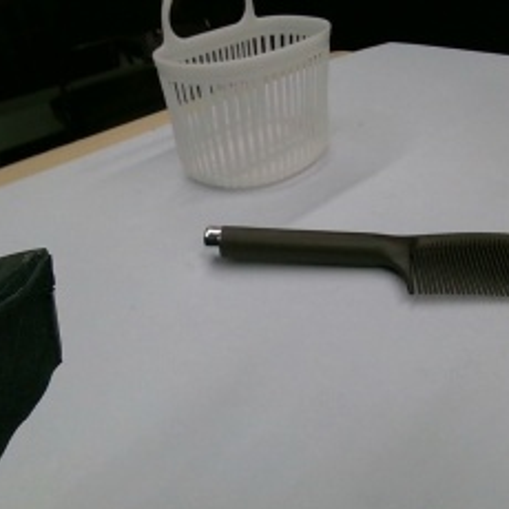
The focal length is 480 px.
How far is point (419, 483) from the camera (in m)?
0.17
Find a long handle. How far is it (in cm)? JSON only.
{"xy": [282, 246], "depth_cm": 27.1}
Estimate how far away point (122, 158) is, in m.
0.43
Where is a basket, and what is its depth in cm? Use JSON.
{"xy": [242, 71], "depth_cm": 30.1}
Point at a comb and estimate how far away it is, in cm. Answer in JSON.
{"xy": [483, 264], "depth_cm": 25.4}
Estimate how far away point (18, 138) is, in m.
1.64
